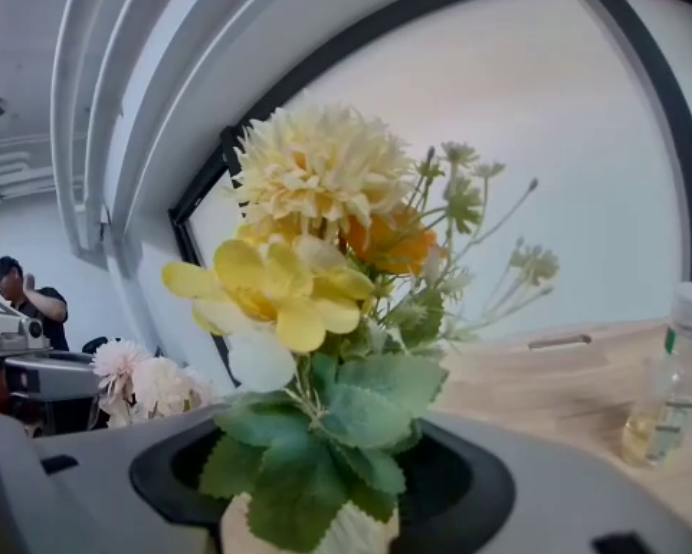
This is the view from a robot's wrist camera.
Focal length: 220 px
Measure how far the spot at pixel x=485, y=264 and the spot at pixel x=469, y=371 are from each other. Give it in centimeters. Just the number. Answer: 45.9
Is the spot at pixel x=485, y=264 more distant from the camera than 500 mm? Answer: Yep
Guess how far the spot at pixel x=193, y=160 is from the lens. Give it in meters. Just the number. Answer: 1.012
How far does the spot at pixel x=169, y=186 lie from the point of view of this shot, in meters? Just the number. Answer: 1.108
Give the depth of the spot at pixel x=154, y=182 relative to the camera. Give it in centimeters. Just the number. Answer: 99.0
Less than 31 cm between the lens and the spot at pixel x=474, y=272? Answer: Nope
